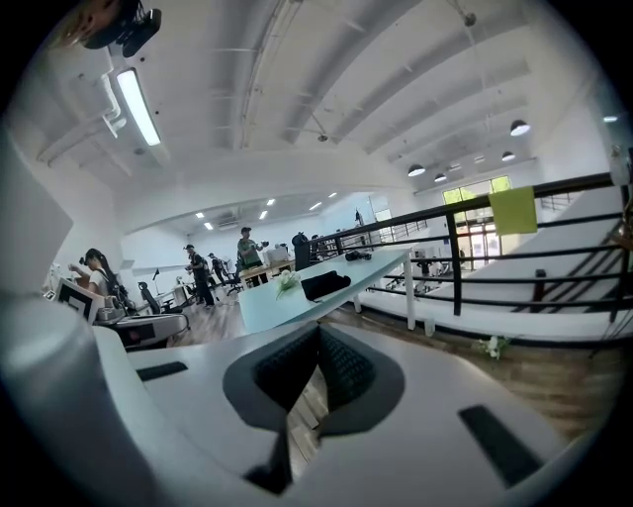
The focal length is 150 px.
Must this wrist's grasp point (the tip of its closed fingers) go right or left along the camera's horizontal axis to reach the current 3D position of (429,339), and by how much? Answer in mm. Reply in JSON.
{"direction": "right", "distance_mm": 917}

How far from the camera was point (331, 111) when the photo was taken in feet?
7.202

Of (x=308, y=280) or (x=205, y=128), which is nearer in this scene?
(x=308, y=280)

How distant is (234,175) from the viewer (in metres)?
2.686

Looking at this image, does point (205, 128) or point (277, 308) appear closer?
point (277, 308)

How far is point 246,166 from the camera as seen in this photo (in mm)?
2811

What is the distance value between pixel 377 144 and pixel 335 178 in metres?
2.117

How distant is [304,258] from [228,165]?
2587 mm

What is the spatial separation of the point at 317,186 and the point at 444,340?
3.754 meters

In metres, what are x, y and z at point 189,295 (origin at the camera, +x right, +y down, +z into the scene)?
(-4.905, 1.760, 4.534)

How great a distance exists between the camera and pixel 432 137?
11.459ft

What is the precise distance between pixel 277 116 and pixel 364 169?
3.218 metres

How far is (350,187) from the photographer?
168.35 inches

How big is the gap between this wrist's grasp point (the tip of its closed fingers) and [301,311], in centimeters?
49.3

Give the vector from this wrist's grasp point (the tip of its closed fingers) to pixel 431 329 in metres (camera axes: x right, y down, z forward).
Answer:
(0.931, 0.595, 0.849)

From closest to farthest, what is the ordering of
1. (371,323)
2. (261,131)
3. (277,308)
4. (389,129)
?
(277,308) → (371,323) → (261,131) → (389,129)

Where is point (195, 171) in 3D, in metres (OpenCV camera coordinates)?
(-2.443, -1.549, 2.282)

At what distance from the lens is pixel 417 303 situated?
1.330 metres

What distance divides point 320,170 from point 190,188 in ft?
10.136

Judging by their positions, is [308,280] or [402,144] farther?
[402,144]

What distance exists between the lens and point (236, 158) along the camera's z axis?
270.5cm

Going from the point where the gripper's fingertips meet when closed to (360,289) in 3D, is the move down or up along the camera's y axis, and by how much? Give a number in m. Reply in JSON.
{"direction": "down", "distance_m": 0.149}

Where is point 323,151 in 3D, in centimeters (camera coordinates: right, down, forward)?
(17.2, -283.4, 384.8)

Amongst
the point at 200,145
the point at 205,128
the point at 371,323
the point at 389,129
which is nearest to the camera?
the point at 371,323

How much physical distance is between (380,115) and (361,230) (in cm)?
367.6

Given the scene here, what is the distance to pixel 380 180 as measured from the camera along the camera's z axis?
4929mm

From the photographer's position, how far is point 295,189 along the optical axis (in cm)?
332.6
